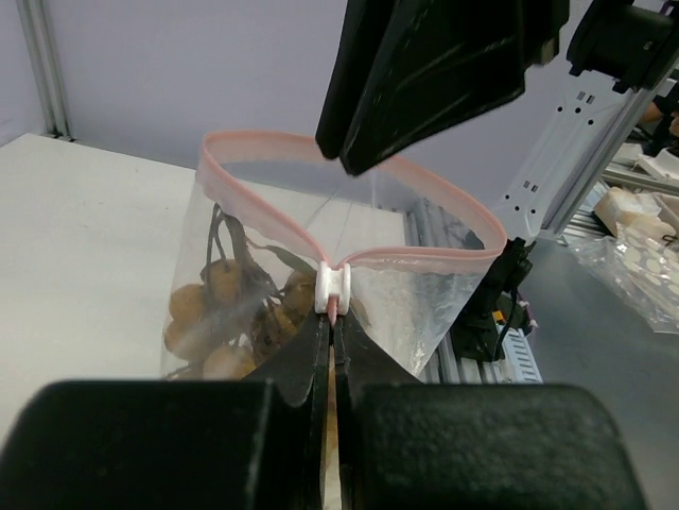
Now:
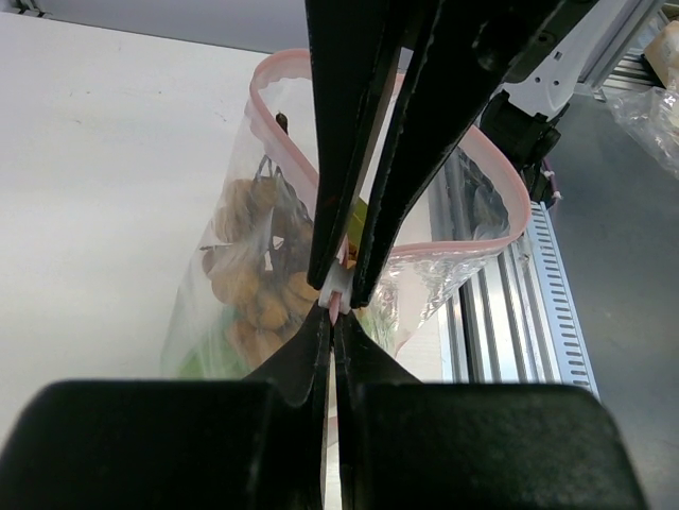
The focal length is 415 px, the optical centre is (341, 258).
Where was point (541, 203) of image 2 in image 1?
[519, 330]
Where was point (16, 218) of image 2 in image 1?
[2, 309]
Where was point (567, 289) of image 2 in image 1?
hidden
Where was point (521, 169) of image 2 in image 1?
[499, 296]
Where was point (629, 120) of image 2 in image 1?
[590, 262]
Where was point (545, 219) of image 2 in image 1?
[525, 345]
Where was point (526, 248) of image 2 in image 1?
[509, 371]
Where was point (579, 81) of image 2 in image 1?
[543, 227]
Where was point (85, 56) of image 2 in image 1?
[104, 175]
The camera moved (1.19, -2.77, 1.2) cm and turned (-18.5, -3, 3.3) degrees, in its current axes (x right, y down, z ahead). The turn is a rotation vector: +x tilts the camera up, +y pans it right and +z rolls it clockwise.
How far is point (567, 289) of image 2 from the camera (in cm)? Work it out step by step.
In image 1: hidden, so can't triangulate
Estimated depth ≈ 50.8 cm
